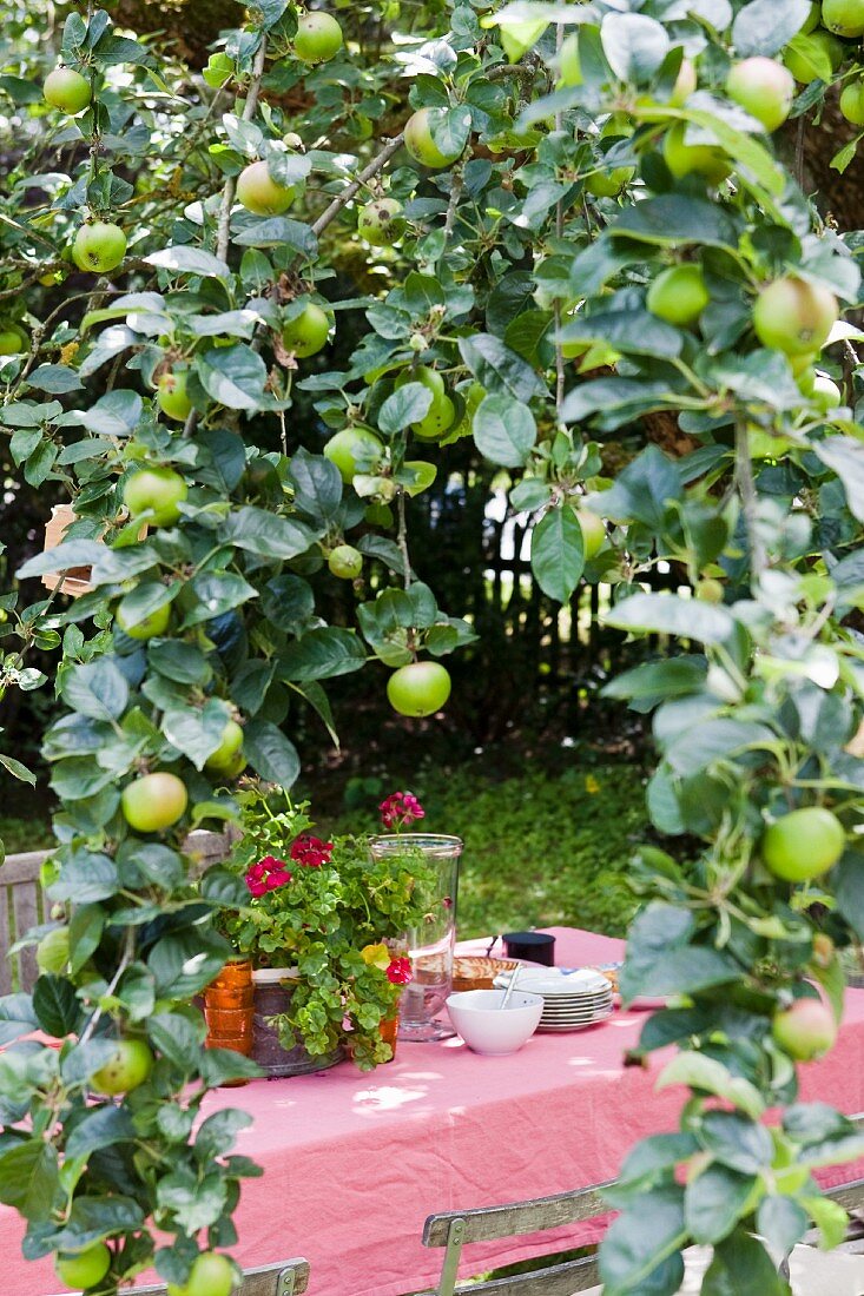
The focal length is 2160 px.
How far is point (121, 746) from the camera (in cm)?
198.8
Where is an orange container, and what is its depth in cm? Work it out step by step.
Pixel: (230, 1011)
Edge pixels: (229, 1088), (231, 963)
Apparent span = √((231 − 229)² + (1088 − 963)²) = 125 px
Actual span ≈ 16.9 cm
Depth = focal length × actual span / apparent span = 2160 × 16.9 / 125 = 292.0 cm
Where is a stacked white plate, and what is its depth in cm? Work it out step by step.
Pixel: (566, 996)
Edge pixels: (495, 977), (611, 1009)
Apparent span = √((611 − 495)² + (1009 − 977)²) = 120 px
Actual span ≈ 17.6 cm
Depth = focal length × actual span / apparent span = 2160 × 17.6 / 120 = 316.8 cm
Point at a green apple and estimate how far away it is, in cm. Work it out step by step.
Pixel: (795, 315)
Edge pixels: (752, 321), (838, 311)
Apparent span = √((838 − 752)² + (321 − 311)²) = 87 px
Actual span ≈ 7.5 cm
Depth = focal length × actual span / apparent span = 2160 × 7.5 / 87 = 186.2 cm
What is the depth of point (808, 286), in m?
1.879
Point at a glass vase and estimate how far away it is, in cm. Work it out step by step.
Pixel: (427, 933)
Edge pixels: (427, 1042), (429, 834)
Apparent span = √((429 − 427)² + (1042 − 834)²) = 208 px
Actual span ≈ 30.8 cm
Depth = focal length × actual span / apparent span = 2160 × 30.8 / 208 = 319.8 cm
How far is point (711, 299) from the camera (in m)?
1.903
